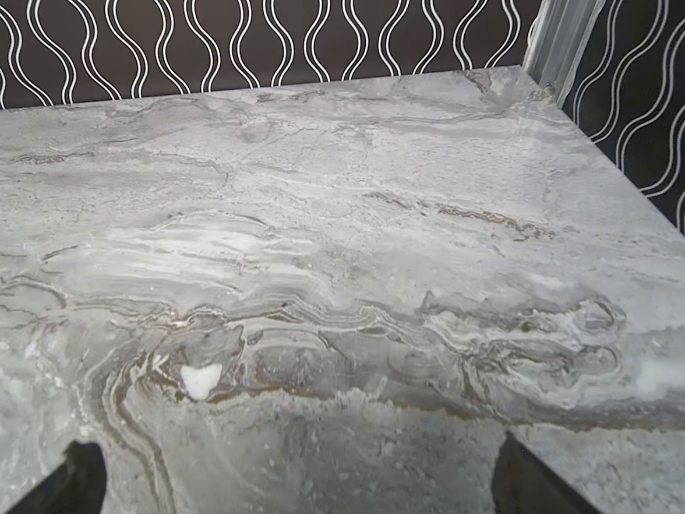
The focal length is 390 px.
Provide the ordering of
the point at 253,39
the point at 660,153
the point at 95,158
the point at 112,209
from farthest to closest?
1. the point at 253,39
2. the point at 660,153
3. the point at 95,158
4. the point at 112,209

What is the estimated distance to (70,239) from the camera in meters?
0.259

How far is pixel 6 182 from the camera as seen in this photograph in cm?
29.9

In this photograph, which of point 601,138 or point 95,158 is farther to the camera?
point 601,138

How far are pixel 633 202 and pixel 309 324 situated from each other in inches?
9.30

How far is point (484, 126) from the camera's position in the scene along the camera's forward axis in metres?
0.351

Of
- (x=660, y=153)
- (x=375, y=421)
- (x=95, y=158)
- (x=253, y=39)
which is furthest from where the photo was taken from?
(x=253, y=39)

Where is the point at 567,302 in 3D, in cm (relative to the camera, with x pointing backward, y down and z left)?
(-23.2, 2.3, -12.3)

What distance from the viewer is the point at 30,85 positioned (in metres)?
0.408

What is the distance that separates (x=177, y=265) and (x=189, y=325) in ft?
0.152

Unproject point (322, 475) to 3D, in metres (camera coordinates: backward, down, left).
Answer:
(-0.172, 0.088, 0.010)

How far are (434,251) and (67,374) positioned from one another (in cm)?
22.1

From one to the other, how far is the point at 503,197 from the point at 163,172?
0.265m

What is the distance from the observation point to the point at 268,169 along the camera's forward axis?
0.313 m

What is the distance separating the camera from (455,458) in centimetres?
17.9

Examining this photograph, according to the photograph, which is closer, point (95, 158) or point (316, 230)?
point (316, 230)

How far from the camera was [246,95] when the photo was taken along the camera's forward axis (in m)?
0.393

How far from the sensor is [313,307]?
0.745 feet

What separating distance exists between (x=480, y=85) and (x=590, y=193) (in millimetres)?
163

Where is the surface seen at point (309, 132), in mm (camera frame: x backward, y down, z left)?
(-347, -105, 32)

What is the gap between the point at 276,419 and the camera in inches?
7.31

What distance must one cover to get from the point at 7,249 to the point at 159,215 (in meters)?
0.106

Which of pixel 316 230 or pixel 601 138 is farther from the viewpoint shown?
pixel 601 138
